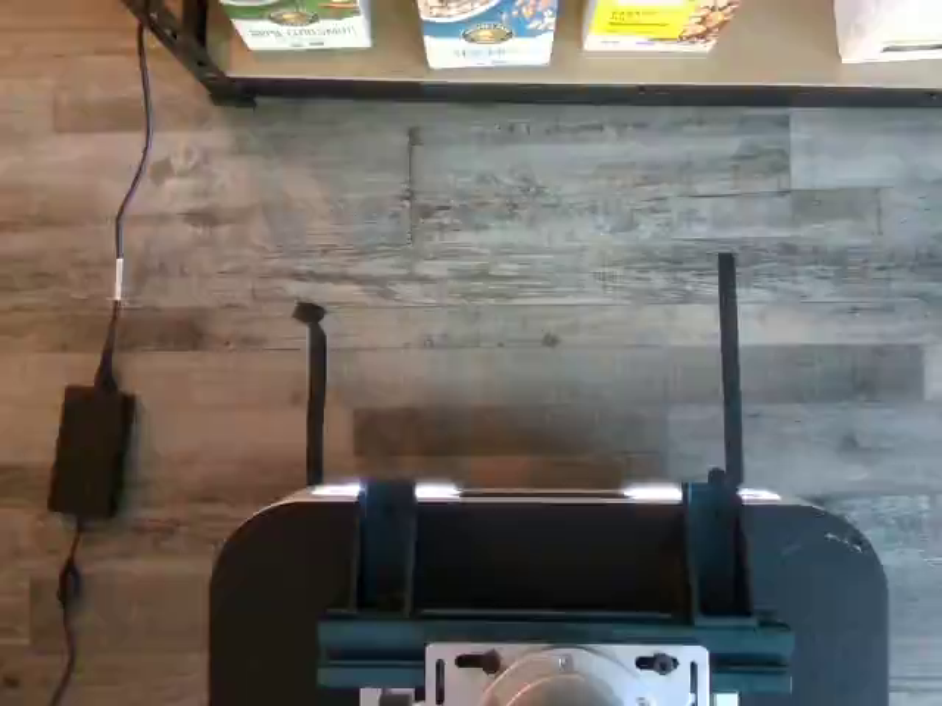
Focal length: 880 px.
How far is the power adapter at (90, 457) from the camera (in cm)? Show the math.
Actual size ≈ 14.8 cm
Edge pixels: (81, 521), (101, 387)
Size in pixels = √((101 - 81)² + (521 - 387)²) = 135 px
Depth = focal length · actual size / size in pixels = 880 · 14.8 / 135 = 96.5 cm
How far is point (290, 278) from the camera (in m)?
0.995
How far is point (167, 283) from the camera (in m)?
0.999
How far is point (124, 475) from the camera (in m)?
0.995
